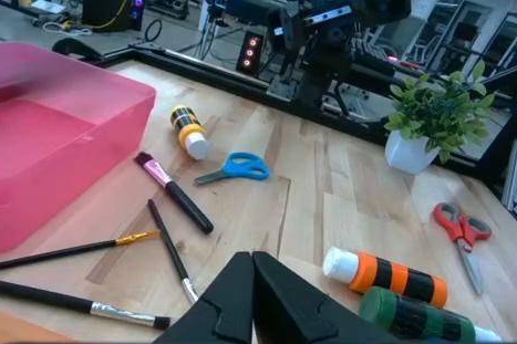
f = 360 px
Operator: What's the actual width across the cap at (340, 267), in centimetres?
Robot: Approximately 2.8 centimetres
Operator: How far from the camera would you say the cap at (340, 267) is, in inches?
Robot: Approximately 12.0 inches
